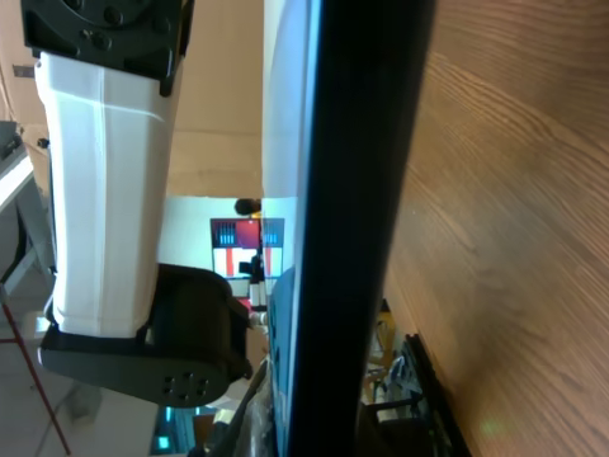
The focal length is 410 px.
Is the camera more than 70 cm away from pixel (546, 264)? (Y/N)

N

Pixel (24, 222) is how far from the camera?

approx. 385.4 cm

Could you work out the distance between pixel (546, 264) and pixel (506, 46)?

approx. 21.4 cm

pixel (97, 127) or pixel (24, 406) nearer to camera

pixel (97, 127)

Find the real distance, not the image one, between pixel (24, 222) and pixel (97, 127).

approx. 437.5 cm

